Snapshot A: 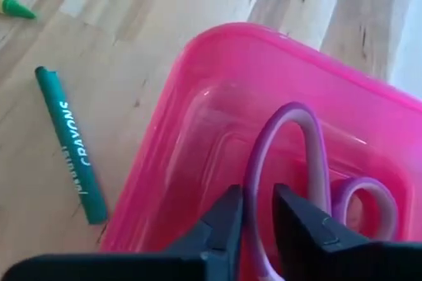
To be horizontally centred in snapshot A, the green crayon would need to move right.
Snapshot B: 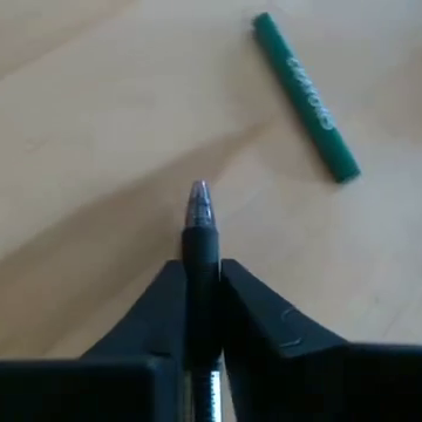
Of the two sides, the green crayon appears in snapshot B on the right.
